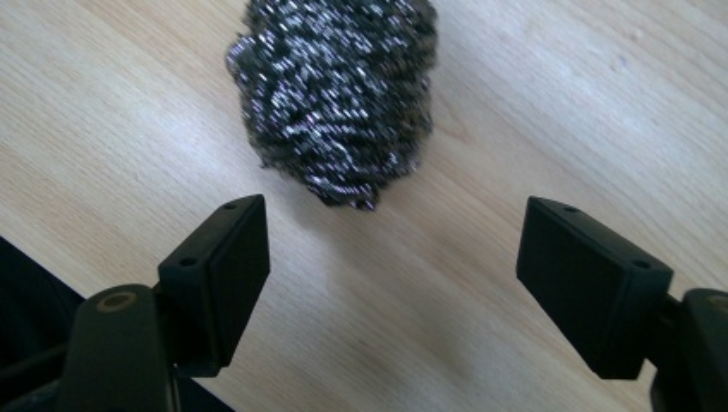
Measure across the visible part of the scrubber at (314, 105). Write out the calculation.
Physical size: about 4.7 cm
Opposite edges: (241, 105), (430, 105)
Size in pixels = 430 - 241 = 189 px
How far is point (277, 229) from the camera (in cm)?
13.5
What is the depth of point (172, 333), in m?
0.067
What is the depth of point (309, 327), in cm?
13.8
